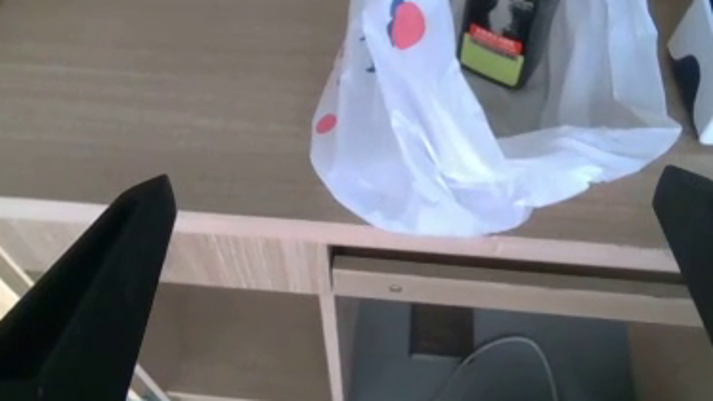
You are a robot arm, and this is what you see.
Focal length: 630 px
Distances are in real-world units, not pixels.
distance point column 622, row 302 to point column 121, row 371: 0.512 m
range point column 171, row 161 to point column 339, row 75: 0.139 m
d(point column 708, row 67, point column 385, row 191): 0.273 m
